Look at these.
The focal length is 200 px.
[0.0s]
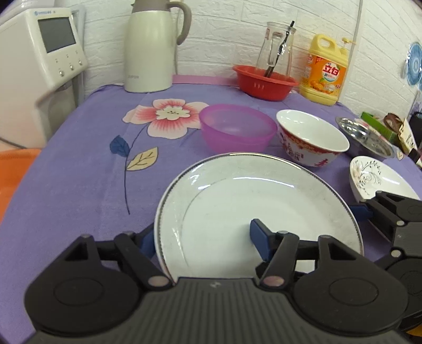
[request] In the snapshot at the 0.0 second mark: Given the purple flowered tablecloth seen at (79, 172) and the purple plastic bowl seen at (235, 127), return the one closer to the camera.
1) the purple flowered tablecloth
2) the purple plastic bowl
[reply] 1) the purple flowered tablecloth
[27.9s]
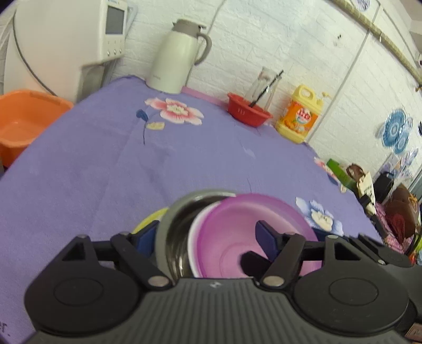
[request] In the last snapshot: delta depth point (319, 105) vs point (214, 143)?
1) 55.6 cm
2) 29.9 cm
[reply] 2) 29.9 cm
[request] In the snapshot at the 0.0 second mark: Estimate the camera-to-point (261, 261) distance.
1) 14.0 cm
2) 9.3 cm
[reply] 1) 14.0 cm
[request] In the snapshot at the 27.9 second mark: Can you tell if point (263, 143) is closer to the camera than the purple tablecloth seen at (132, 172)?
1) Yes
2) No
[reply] 2) No
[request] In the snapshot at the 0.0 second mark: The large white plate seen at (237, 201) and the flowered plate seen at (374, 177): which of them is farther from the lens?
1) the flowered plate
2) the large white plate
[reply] 1) the flowered plate
